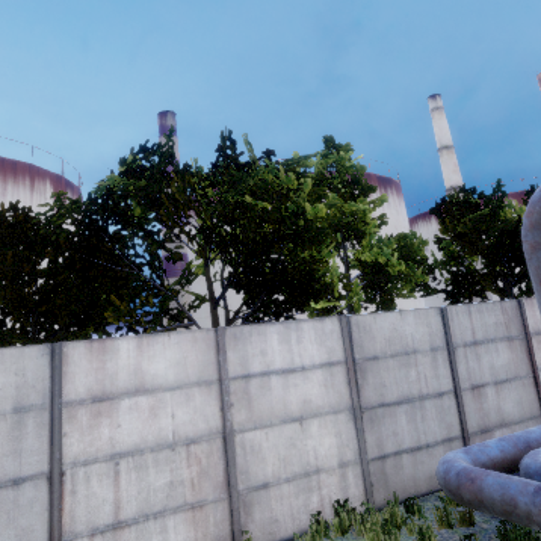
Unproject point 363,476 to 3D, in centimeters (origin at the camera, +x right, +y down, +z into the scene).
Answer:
(177, 392, 1058)

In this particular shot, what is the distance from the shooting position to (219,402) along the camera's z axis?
9248 mm

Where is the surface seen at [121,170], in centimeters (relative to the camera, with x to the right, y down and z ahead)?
(-426, -289, 1321)

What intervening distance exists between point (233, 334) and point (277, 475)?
259 centimetres

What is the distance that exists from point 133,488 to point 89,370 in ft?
6.46

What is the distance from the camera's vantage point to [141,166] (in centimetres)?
1319

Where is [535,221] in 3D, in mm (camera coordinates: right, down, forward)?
(3557, -726, 6809)

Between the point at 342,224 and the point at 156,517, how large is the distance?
1145 cm

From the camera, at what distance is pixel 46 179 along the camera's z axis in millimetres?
73449

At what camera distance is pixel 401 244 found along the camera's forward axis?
64.0 ft

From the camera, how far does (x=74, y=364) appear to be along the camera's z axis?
8055 mm

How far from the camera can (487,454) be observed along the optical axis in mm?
9496

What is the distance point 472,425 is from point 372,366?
3112mm

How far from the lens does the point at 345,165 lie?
755 inches

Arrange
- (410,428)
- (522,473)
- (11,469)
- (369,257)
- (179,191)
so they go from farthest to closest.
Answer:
1. (369,257)
2. (410,428)
3. (179,191)
4. (522,473)
5. (11,469)

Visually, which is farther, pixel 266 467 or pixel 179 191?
pixel 179 191

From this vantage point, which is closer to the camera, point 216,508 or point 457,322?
point 216,508

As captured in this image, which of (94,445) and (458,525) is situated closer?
(94,445)

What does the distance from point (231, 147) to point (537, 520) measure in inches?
366

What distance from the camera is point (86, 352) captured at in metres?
8.16

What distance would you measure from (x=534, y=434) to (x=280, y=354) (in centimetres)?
501

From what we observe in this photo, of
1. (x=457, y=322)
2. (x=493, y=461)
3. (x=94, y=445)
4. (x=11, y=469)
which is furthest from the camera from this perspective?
(x=457, y=322)

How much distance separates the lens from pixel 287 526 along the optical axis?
9621mm
